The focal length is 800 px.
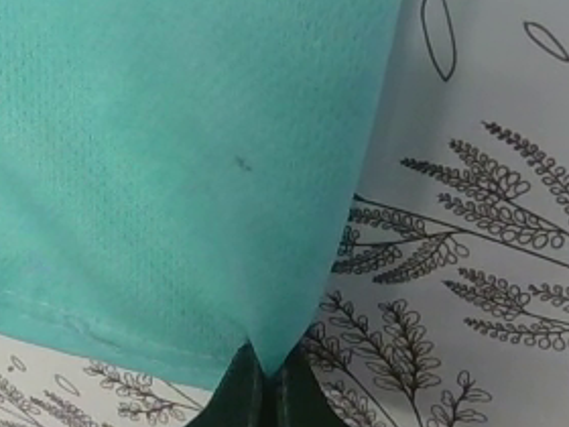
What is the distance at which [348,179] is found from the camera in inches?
4.72

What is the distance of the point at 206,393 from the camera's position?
165 millimetres

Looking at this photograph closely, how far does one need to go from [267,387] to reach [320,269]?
0.021 meters

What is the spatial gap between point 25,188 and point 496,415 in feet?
0.300

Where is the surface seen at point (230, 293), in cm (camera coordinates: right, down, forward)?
(-0.9, 1.4, 13.7)

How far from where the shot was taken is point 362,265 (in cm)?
13.2

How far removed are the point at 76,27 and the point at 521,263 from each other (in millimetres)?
76

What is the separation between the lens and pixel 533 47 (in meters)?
0.103

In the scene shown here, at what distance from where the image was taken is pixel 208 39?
0.114m

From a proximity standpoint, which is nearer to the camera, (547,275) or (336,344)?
(547,275)

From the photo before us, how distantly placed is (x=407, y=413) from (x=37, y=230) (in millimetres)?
75

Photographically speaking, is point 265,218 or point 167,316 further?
point 167,316

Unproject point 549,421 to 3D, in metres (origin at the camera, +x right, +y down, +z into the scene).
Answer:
(0.045, 0.036, 0.135)

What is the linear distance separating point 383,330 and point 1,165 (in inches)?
2.82

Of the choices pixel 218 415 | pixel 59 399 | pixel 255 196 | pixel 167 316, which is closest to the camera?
pixel 218 415

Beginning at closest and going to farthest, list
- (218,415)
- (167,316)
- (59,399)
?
(218,415), (167,316), (59,399)

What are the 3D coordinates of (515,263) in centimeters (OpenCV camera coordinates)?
(3.5, 0.8, 12.1)

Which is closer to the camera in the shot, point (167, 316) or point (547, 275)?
point (547, 275)

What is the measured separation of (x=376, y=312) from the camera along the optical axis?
0.136m

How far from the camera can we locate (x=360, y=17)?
0.347 feet

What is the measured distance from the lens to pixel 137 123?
126mm

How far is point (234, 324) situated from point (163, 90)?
0.044 m

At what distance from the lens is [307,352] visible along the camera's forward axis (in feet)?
0.483
